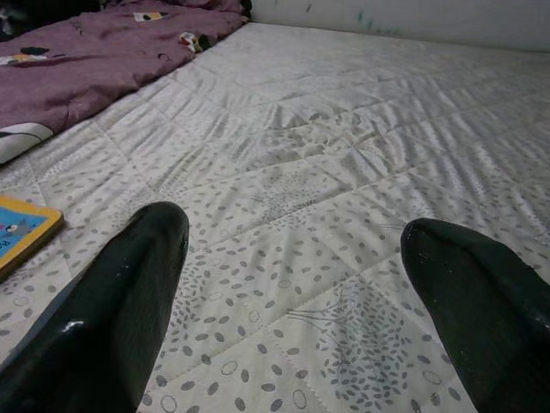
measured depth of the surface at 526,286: 62 millimetres
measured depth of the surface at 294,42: 1026 millimetres
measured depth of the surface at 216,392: 215 millimetres
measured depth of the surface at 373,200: 395 millimetres
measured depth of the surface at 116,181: 399 millimetres
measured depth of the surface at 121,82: 620 millimetres
